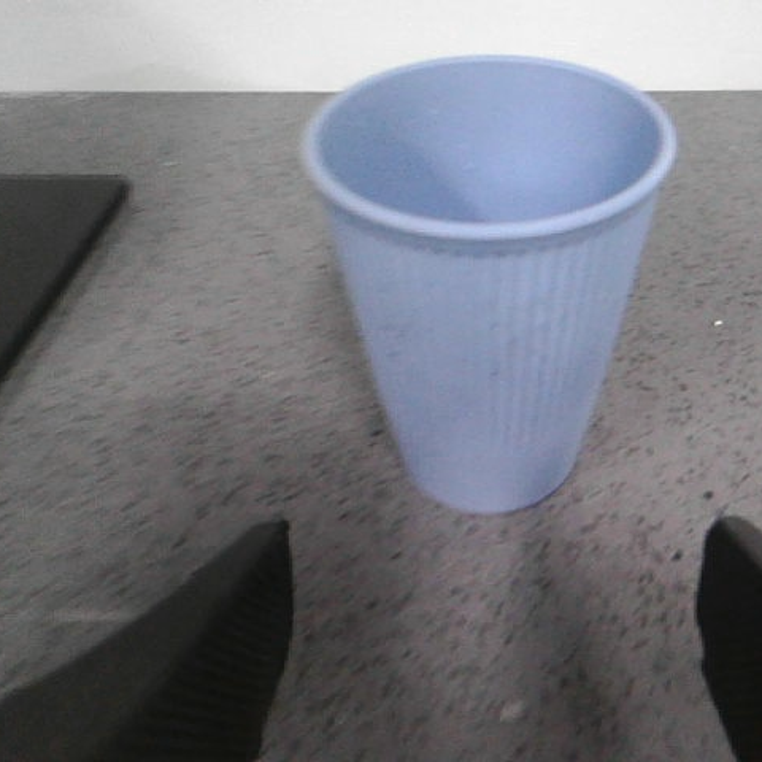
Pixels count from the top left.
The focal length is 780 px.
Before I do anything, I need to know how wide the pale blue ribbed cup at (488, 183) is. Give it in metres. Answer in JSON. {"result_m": 0.070}
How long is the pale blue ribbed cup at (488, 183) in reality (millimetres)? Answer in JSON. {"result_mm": 109}
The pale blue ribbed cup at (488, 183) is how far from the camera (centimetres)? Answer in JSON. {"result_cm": 22.2}
